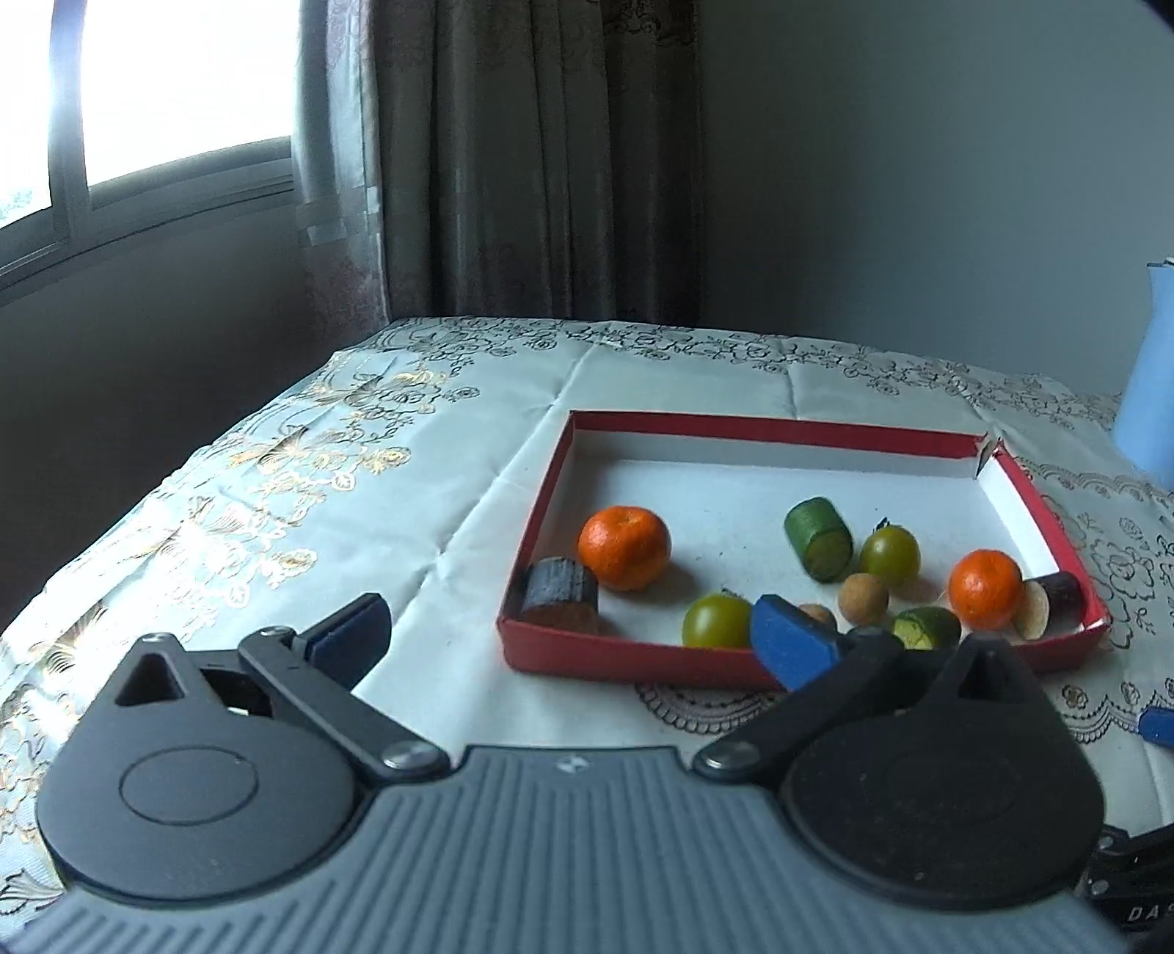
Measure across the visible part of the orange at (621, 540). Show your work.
True size ≈ 4.3 cm
Endpoints: (596, 513), (655, 577)
Size in the image = √((655 − 596)² + (577 − 513)²) = 87 px
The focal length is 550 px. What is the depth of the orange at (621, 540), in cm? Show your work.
Depth = focal length × true size / size in the image = 550 × 4.3 / 87 = 27.2 cm
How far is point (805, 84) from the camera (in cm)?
90.9
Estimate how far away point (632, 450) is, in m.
0.369
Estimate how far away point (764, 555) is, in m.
0.287
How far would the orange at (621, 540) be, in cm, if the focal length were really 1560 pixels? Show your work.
Depth = focal length × true size / size in the image = 1560 × 4.3 / 87 = 77.1 cm
